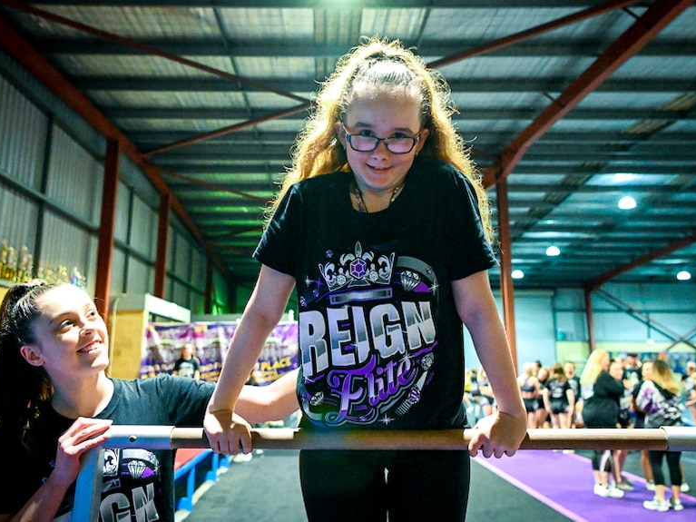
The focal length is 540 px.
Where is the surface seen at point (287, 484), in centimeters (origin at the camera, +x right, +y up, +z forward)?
(-61, -223, 535)

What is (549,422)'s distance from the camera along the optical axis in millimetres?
8931

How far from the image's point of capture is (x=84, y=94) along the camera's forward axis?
24.4 ft

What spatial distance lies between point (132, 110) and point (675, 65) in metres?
7.33

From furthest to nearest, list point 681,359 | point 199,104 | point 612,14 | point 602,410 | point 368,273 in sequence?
point 681,359 > point 199,104 > point 612,14 > point 602,410 > point 368,273

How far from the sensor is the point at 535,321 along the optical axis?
17.9 meters

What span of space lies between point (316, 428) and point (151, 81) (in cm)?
701

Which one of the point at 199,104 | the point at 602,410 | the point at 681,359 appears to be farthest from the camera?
the point at 681,359

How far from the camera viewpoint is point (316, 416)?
1.17m

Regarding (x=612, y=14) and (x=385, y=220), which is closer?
(x=385, y=220)

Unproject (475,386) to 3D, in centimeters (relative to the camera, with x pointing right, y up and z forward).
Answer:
(242, -239, 1030)

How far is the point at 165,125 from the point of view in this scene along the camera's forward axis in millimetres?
8451

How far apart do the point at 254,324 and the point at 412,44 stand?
234 inches

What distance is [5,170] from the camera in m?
5.84

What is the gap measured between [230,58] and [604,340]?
50.7ft

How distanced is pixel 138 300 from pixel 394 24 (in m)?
5.22

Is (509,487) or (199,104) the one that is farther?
(199,104)

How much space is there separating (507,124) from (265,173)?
4406mm

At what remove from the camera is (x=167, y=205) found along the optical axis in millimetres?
10770

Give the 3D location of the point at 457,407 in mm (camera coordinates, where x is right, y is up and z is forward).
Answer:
(241, -321, 1187)

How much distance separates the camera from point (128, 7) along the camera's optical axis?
5635mm

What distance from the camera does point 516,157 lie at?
8.66 metres

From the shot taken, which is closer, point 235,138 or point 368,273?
point 368,273
